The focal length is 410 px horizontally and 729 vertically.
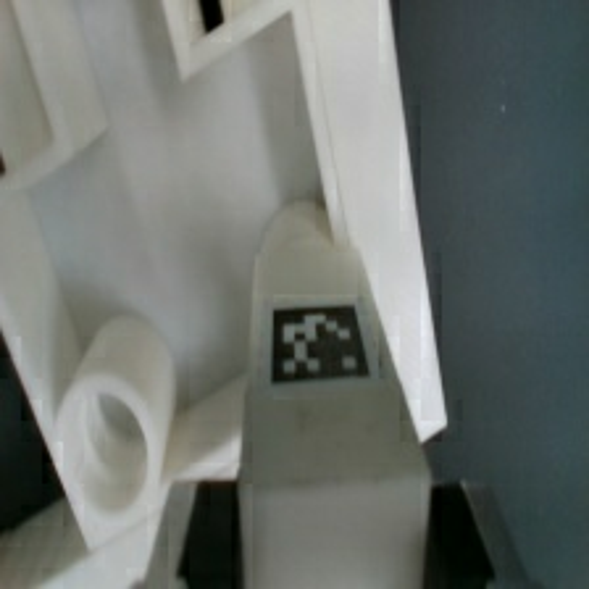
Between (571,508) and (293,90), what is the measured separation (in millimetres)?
165

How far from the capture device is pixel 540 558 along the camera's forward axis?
195mm

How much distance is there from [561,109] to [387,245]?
0.079 m

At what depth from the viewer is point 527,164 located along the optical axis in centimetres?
15.5

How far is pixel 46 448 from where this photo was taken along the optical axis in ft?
0.539

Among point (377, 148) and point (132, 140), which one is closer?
point (377, 148)

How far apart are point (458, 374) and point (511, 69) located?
6.9 cm

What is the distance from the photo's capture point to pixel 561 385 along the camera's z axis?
176mm

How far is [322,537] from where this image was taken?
0.220 feet

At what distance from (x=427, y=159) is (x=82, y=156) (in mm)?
120

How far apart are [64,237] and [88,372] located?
0.100ft

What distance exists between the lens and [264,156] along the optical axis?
14.5cm

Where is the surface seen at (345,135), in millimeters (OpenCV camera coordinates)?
(13, -25, 118)

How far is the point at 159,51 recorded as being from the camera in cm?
13.6

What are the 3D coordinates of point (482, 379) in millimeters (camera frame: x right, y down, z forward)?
(76, 21, 173)

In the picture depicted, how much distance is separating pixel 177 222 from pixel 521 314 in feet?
0.445

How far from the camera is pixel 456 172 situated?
15.3cm

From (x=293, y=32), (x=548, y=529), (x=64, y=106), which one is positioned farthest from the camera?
(x=548, y=529)

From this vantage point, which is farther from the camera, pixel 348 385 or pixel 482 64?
pixel 482 64

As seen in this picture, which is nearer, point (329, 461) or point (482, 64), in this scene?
point (329, 461)

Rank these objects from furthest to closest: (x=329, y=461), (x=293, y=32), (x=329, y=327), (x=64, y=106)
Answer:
(x=293, y=32)
(x=64, y=106)
(x=329, y=327)
(x=329, y=461)

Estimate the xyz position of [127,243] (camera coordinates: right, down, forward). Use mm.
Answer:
(-61, -9, 148)

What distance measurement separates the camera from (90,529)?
0.469ft
